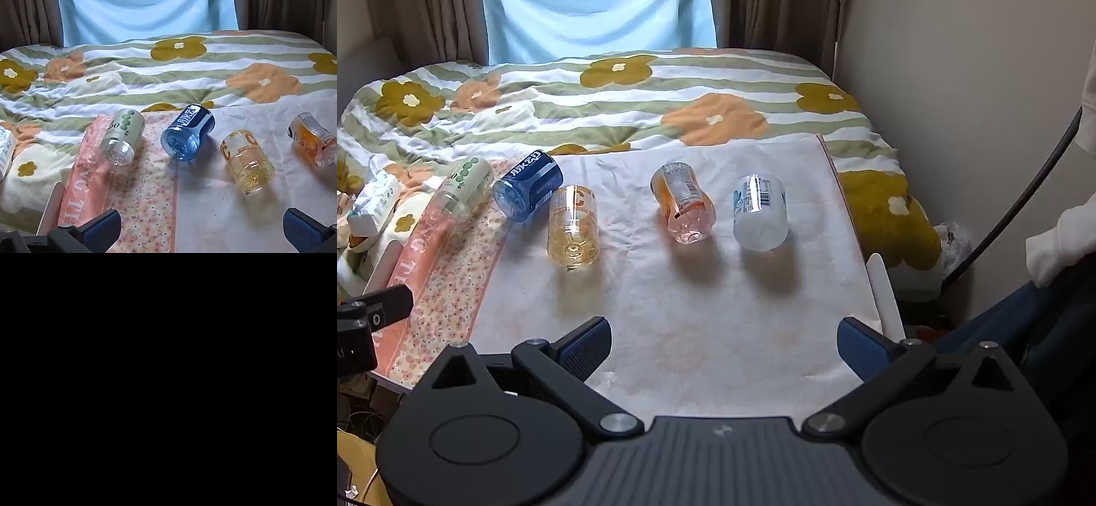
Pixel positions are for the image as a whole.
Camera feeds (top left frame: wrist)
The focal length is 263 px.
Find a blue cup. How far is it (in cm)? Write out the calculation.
Location: (188, 133)
Opposite edges: (171, 157), (202, 106)
Span in the image = sqrt((202 - 171)**2 + (157 - 106)**2) = 60 px
Physical span ~ 10.0 cm
Depth = focal length * physical span / span in the image = 263 * 10.0 / 60 = 43.8 cm
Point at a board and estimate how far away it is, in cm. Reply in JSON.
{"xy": [225, 235], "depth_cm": 33.8}
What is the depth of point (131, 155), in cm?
41.9
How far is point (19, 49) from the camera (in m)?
1.160
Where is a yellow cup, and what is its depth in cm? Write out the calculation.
Location: (248, 162)
Opposite edges: (232, 131), (261, 189)
Span in the image = sqrt((261 - 232)**2 + (189 - 131)**2) = 65 px
Physical span ~ 9.7 cm
Depth = focal length * physical span / span in the image = 263 * 9.7 / 65 = 39.2 cm
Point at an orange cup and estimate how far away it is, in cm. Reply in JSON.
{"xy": [314, 139], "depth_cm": 39.0}
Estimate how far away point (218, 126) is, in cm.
49.8
